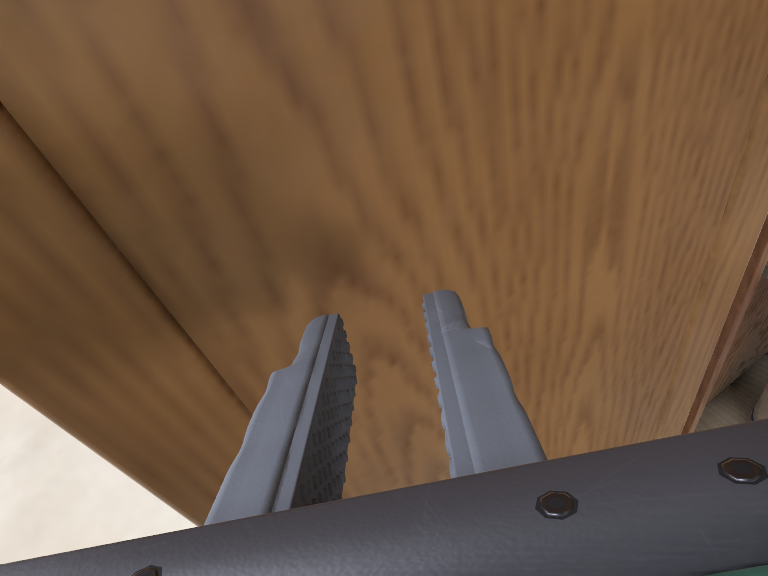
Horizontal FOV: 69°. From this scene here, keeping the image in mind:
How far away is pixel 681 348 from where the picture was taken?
50.6cm

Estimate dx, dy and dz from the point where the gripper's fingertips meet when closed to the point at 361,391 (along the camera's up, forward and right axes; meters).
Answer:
(-0.037, 0.104, -0.013)

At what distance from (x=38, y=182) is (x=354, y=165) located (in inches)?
3.88

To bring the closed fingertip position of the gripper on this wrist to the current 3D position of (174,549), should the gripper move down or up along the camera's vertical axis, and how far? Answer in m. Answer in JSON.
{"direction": "down", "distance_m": 0.018}

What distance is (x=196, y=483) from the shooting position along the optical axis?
259mm

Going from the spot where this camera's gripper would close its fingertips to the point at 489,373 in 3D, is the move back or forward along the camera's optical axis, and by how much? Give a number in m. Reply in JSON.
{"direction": "back", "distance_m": 0.066}

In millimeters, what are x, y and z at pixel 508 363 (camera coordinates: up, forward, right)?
(-47, 353, 78)

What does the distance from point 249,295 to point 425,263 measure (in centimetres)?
8.3

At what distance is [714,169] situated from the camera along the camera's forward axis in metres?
0.342

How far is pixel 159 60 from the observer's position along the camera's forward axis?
15.0cm

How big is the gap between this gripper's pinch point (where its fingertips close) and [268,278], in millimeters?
57

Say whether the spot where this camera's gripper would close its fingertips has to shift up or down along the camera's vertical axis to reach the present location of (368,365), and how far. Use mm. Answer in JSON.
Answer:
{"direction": "down", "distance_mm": 22}

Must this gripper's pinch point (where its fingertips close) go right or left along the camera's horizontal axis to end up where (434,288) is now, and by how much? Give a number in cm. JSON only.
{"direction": "right", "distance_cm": 2.3}

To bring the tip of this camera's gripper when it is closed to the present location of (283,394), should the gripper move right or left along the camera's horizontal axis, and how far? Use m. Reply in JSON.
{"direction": "left", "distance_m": 0.025}

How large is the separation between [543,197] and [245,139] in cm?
15.4

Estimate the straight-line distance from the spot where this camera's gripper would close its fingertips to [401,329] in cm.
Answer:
9.1

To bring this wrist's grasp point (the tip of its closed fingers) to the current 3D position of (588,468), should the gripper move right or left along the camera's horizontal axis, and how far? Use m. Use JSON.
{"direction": "right", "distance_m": 0.023}

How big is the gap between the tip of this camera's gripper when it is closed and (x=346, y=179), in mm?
61

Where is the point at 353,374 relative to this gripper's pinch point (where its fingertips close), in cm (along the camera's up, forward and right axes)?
(-1.2, -0.2, -1.2)

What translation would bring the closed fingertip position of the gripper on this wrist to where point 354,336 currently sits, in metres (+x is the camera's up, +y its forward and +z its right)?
(-0.006, 0.075, -0.015)
